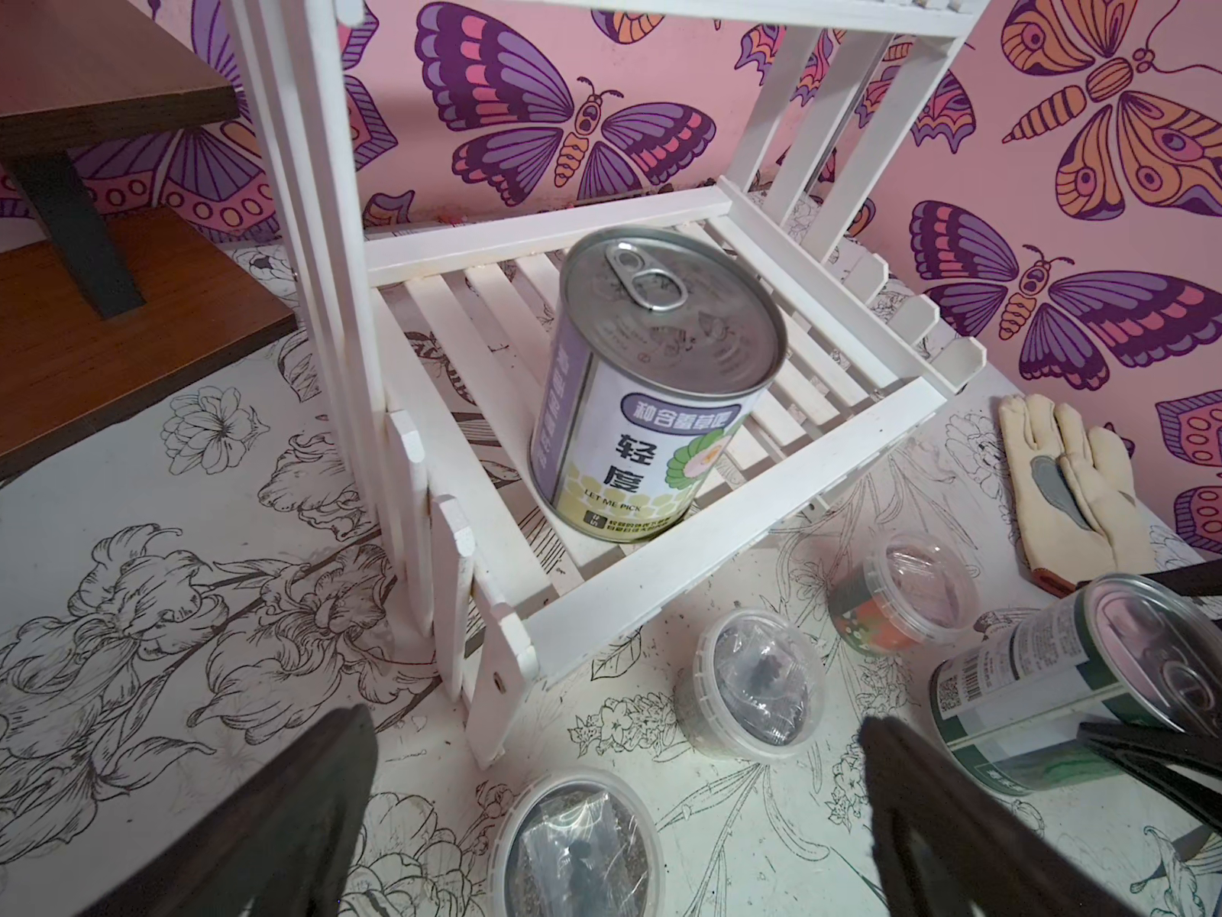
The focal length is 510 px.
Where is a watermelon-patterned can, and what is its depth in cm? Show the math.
Location: (668, 354)
Endpoints: (549, 370), (752, 405)
Span in pixels = sqrt((752 - 549)**2 + (405 - 370)**2) = 206 px
Physical span ~ 6.4 cm
Distance = focal length * physical span / span in pixels = 510 * 6.4 / 206 = 15.8 cm
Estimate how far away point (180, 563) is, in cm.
27.9
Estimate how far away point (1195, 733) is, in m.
0.217
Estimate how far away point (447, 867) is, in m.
0.238
